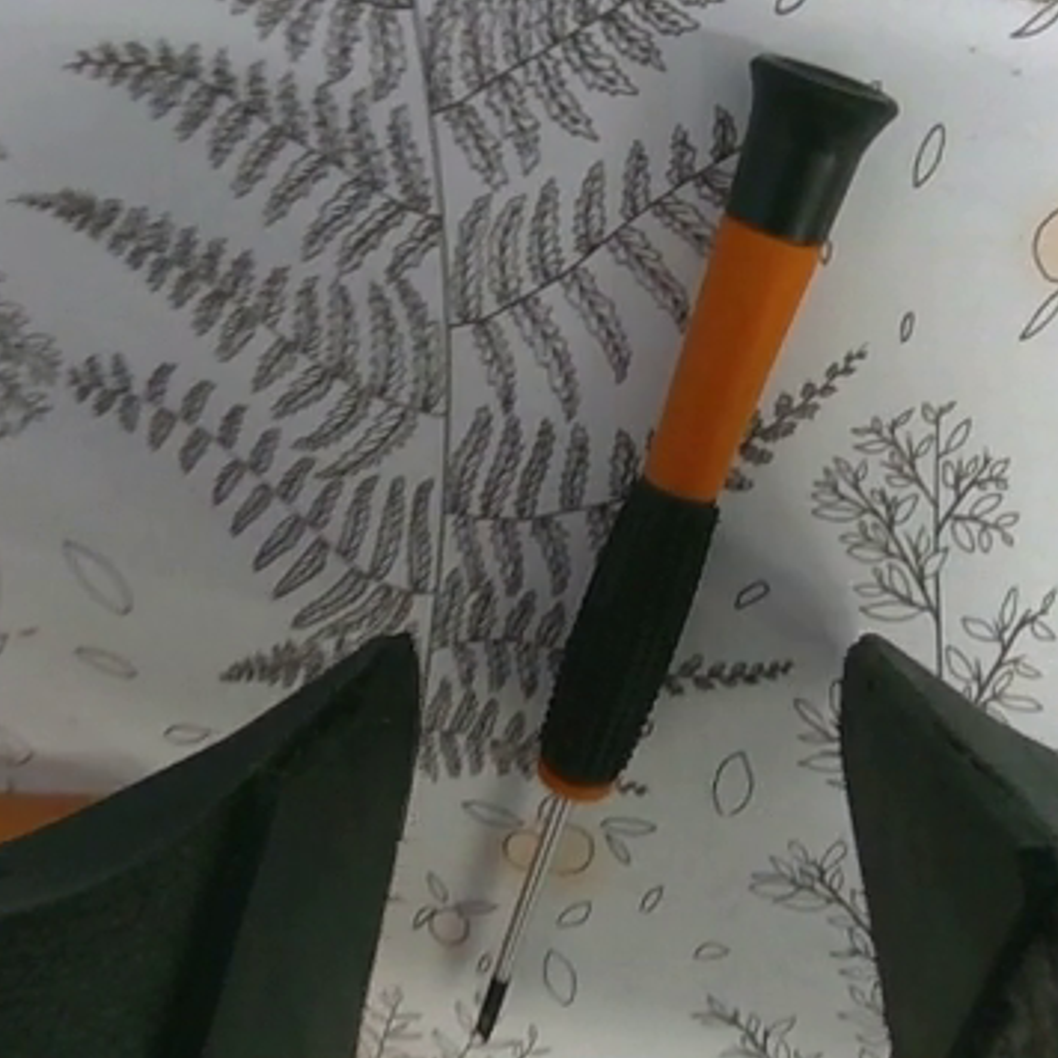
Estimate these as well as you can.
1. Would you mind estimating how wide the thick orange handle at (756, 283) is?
10mm
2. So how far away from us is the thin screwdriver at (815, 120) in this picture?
117mm
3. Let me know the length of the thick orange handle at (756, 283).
32mm
